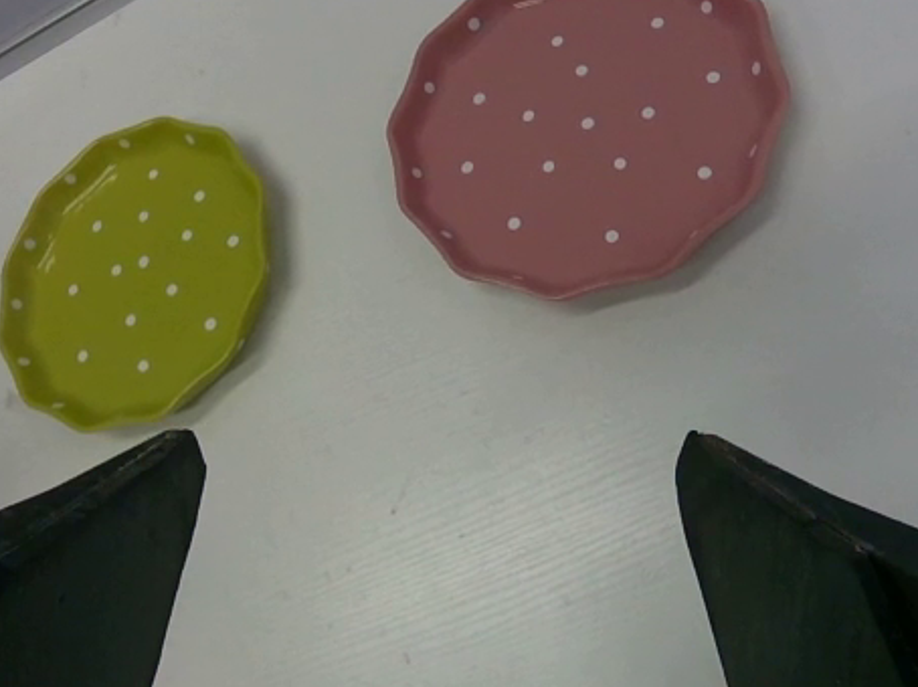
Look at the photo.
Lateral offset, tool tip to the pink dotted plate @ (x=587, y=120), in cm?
7.5 right
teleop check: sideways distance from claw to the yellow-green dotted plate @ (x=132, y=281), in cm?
18.3 left
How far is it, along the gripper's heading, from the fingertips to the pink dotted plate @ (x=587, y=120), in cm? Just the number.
26.5
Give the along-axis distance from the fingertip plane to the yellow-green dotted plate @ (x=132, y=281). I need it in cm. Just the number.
25.5
